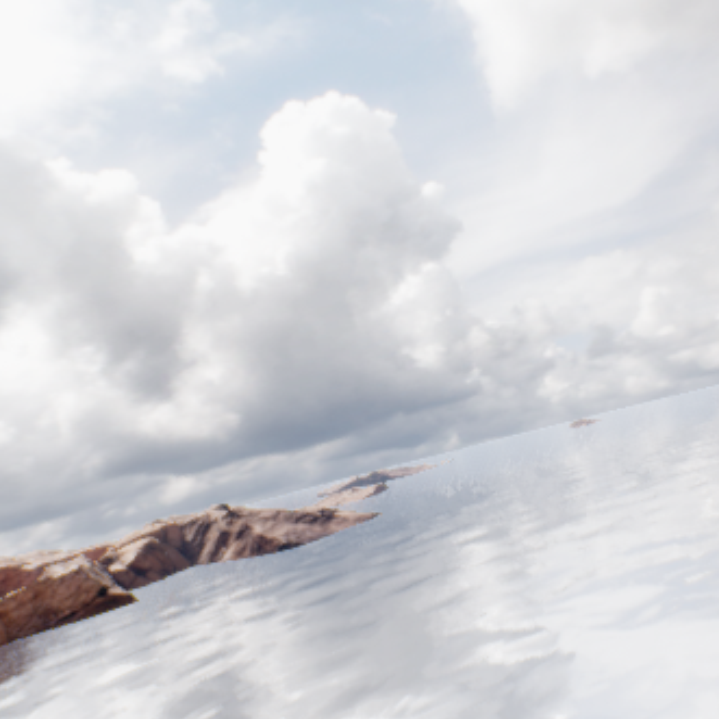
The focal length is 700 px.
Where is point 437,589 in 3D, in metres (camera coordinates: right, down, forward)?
(7.49, 20.67, 61.59)

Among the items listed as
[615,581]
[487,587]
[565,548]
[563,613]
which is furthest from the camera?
[565,548]

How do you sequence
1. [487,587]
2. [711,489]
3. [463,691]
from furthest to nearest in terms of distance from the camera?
[711,489]
[487,587]
[463,691]

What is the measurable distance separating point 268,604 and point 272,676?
29159mm

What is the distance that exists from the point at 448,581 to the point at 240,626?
849 inches

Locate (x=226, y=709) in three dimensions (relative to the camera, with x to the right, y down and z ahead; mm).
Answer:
(-7753, 21993, 45369)

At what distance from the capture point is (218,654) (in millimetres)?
61198

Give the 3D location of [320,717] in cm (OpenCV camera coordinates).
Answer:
(-172, 1957, 3863)

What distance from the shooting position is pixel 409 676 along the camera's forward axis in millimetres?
40876

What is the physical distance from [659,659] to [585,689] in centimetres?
414

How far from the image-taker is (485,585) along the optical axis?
58.1 metres

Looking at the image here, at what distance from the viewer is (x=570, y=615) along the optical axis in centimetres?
4300

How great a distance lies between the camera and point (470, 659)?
134 feet

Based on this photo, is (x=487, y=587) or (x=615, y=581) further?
(x=487, y=587)

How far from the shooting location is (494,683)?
3584cm

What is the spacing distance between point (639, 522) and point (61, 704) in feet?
172

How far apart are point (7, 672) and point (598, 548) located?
65.4 meters

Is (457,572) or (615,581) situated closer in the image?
(615,581)

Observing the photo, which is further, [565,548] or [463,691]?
[565,548]

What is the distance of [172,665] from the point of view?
62.0 m

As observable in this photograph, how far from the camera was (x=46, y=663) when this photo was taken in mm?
80883

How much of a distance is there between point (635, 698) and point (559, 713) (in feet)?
11.2

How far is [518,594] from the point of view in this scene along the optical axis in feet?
171
